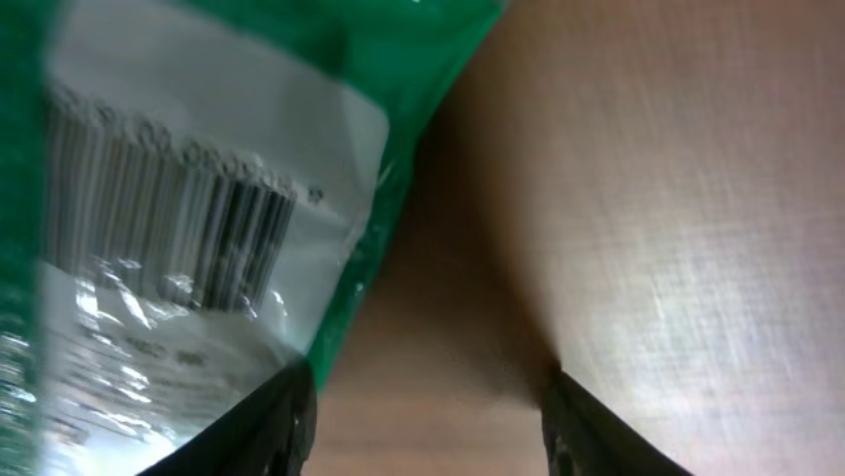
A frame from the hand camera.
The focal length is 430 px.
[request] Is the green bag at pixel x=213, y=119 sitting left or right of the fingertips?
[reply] Left
